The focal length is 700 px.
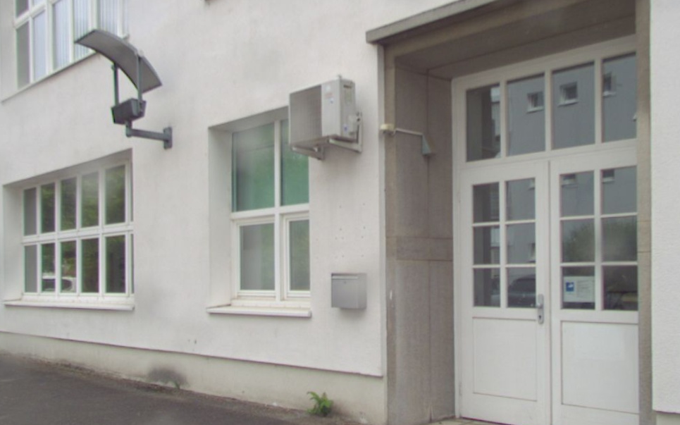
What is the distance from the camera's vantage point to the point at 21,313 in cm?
1209

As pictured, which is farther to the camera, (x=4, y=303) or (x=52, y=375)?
(x=4, y=303)

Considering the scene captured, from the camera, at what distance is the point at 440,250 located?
668cm

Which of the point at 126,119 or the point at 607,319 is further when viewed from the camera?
the point at 126,119

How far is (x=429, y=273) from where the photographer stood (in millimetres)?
6551

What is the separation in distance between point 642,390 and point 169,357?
5.64m

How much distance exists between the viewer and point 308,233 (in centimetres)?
804

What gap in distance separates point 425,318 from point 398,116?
180 centimetres

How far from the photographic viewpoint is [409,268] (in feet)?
21.0

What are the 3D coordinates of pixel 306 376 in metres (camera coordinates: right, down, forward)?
(-0.33, 1.60, 6.96)

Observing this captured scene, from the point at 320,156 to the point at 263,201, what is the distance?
181 cm

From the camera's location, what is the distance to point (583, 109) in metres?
9.56

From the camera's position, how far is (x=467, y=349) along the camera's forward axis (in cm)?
667

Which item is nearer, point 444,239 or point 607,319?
point 607,319

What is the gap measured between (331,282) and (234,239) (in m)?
2.06

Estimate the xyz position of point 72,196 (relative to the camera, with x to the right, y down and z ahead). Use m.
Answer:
(-5.25, -0.29, 13.72)

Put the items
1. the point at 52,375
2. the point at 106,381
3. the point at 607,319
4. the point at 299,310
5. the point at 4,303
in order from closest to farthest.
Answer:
the point at 607,319 < the point at 299,310 < the point at 106,381 < the point at 52,375 < the point at 4,303

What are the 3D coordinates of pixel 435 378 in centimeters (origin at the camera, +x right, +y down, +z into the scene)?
(88, 150, 647)

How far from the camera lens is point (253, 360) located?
25.0ft

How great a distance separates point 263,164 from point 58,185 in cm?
511

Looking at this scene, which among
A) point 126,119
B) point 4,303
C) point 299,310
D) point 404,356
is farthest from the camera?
point 4,303

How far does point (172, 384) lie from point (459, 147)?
461 centimetres

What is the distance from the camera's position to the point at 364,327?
649 cm
